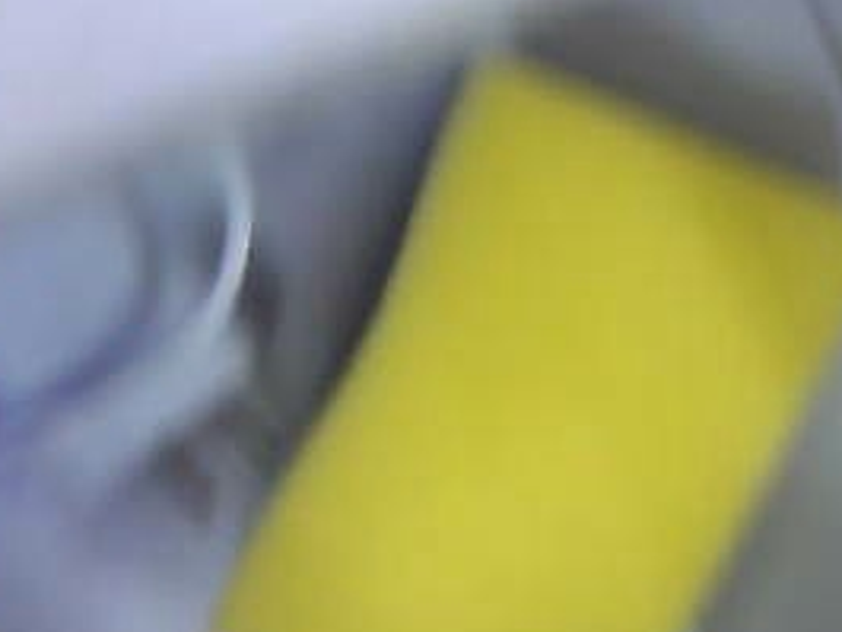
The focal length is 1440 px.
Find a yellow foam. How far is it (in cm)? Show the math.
Pixel: (513, 506)
Edge pixels: (365, 342), (745, 520)
Span in the image = sqrt((745 - 365)**2 + (520 - 342)**2) = 420 px
Actual span ~ 6.3 cm
Distance from the camera = focal length * actual span / span in the image = 1440 * 6.3 / 420 = 21.6 cm
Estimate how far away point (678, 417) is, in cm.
21.5
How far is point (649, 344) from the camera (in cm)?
21.4
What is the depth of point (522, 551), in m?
0.213
